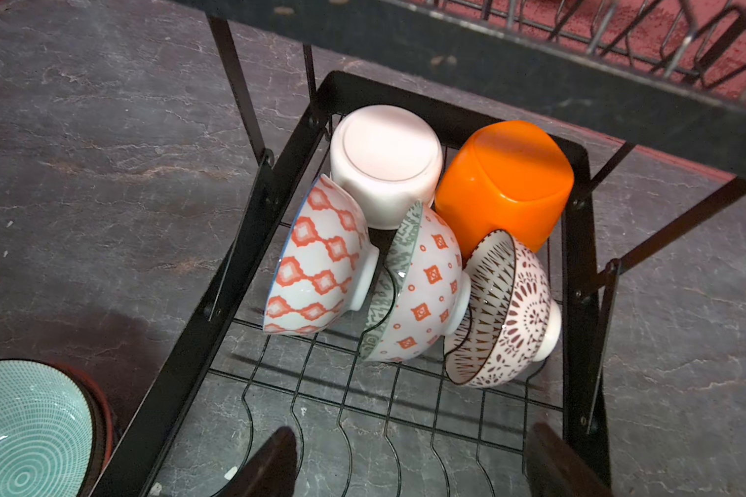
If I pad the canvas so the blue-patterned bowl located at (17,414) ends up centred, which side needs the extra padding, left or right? left
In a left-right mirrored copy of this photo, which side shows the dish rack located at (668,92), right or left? left
